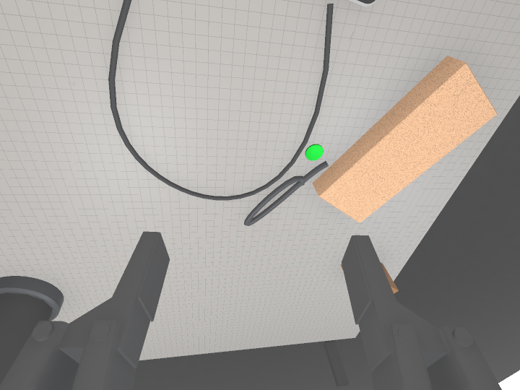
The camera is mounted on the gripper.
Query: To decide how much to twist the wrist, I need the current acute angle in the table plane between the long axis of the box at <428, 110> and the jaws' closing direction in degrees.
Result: 51 deg
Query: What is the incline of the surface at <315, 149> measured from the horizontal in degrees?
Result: 0 deg
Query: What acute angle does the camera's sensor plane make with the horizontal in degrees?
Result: 40 deg
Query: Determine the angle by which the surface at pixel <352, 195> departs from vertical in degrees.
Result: 90 deg
